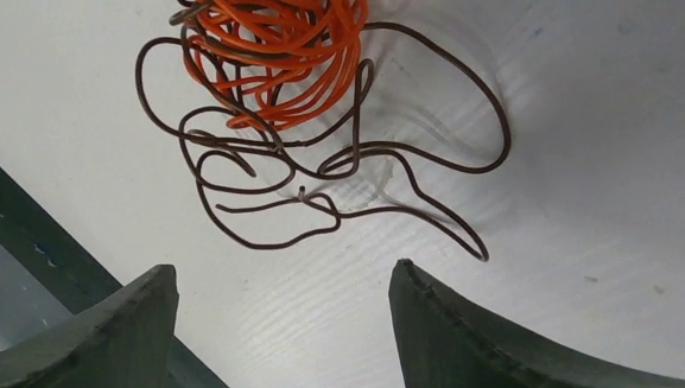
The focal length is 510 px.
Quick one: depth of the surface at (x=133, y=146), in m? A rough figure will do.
Approximately 0.24 m.
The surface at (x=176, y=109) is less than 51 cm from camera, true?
yes
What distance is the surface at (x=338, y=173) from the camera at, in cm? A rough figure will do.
Looks like 19 cm.
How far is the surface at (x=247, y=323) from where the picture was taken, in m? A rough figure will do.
The depth is 0.28 m.
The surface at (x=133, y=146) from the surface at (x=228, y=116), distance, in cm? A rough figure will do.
approx 7 cm
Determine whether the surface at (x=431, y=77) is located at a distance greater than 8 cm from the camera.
yes
